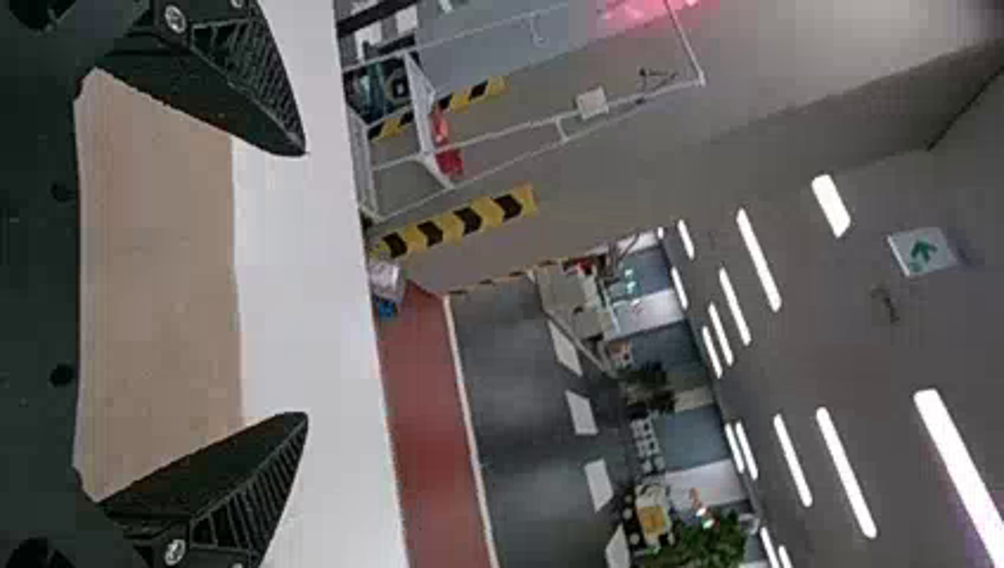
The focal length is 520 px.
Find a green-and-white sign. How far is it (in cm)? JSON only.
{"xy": [922, 252], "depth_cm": 255.8}
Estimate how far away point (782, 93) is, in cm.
202.0
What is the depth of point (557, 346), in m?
7.056
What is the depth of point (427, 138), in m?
2.102
